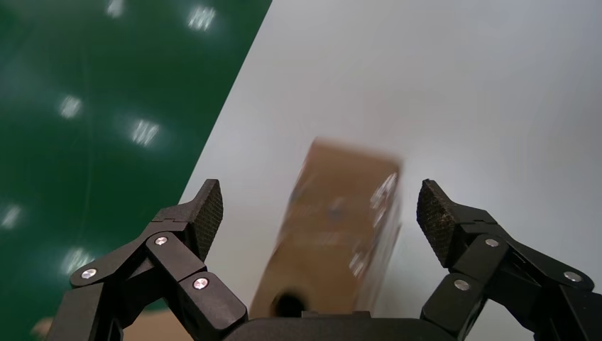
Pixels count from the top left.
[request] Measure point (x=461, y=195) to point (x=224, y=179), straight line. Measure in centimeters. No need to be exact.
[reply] roughly 31 centimeters
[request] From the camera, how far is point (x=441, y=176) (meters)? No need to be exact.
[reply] Maybe 0.38 meters.
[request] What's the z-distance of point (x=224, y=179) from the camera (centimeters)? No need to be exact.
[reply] Close to 44 centimeters.
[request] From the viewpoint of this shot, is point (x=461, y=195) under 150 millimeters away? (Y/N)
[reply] N.
